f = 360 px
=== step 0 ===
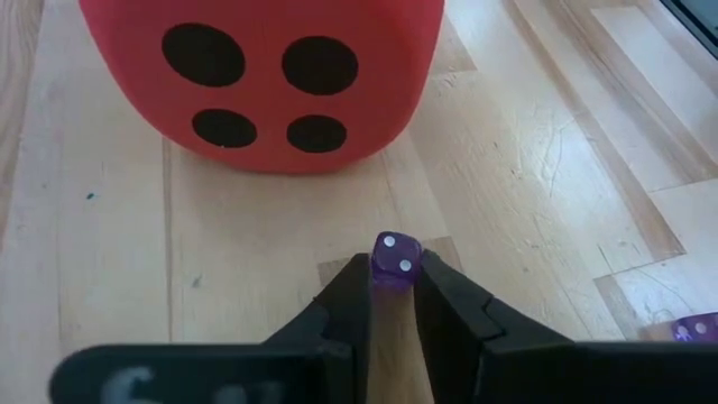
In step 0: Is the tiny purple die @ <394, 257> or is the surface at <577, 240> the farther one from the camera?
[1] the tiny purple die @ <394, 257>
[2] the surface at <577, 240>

[2] the surface at <577, 240>

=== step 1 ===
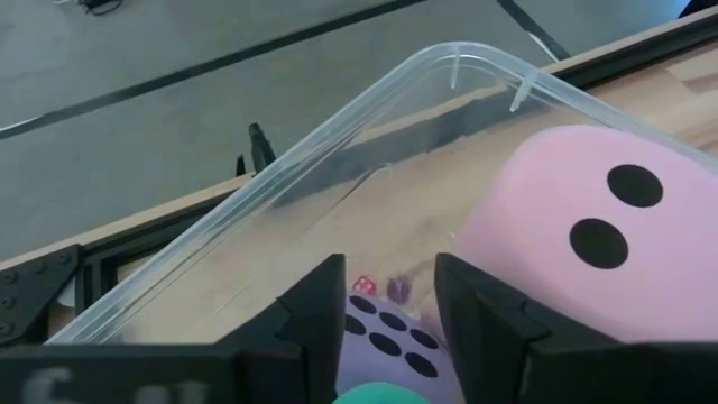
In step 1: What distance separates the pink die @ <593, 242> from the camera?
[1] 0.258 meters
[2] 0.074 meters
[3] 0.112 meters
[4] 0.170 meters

[3] 0.112 meters

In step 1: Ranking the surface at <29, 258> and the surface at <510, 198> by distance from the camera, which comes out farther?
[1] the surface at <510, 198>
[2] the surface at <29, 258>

[2] the surface at <29, 258>

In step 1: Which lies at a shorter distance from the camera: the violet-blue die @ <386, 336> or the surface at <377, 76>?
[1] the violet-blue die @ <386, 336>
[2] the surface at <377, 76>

[1] the violet-blue die @ <386, 336>

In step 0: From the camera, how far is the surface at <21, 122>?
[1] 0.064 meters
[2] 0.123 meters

[2] 0.123 meters

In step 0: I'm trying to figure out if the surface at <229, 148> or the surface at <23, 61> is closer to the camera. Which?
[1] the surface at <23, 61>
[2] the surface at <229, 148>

[2] the surface at <229, 148>

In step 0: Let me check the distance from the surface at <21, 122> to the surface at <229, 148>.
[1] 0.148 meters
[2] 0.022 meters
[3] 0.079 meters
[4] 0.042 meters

[3] 0.079 meters

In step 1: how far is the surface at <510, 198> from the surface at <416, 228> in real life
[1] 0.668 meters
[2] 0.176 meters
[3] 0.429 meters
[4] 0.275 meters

[2] 0.176 meters

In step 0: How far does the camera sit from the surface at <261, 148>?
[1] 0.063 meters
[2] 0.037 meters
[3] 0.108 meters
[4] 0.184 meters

[3] 0.108 meters

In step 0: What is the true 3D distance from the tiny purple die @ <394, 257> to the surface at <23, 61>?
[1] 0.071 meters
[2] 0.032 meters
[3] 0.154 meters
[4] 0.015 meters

[3] 0.154 meters

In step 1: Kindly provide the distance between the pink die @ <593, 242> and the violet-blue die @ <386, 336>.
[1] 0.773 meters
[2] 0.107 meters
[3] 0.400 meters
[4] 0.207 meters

[2] 0.107 meters

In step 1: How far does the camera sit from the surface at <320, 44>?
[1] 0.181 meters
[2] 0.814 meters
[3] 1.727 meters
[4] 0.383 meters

[3] 1.727 meters

